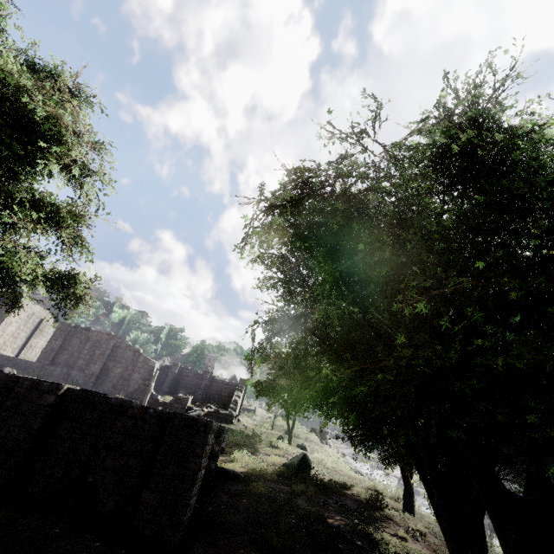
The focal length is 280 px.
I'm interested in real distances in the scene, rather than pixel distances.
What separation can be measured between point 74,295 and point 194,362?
47.5 m

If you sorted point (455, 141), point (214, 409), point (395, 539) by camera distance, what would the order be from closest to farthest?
point (455, 141)
point (395, 539)
point (214, 409)

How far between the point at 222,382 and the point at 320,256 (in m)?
36.8

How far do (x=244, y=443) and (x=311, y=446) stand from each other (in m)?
9.40

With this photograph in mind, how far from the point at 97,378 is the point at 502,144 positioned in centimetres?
3351

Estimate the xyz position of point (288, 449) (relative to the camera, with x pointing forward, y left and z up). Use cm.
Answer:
(2028, -86, -1264)

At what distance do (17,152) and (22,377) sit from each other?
690 cm

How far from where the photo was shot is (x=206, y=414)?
87.8ft

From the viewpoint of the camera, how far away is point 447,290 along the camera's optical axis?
94.8 inches

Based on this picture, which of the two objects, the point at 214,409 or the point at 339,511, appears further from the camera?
the point at 214,409

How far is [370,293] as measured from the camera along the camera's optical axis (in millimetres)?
4191

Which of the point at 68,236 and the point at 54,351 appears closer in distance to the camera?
the point at 68,236

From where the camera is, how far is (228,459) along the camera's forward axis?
1572 cm

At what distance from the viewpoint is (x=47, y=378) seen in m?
26.6

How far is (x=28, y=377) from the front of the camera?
8.84m

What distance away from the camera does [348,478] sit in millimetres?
17688

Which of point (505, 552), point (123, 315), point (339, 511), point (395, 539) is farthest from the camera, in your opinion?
point (123, 315)

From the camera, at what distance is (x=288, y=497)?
36.7ft

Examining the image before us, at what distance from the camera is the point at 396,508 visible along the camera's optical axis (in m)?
14.5

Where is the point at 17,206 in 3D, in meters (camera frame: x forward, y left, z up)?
(6.99, 6.54, 1.78)

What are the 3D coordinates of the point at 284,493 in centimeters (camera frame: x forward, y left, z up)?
(1188, -32, -930)

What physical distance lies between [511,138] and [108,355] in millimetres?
33359

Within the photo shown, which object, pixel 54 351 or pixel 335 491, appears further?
pixel 54 351
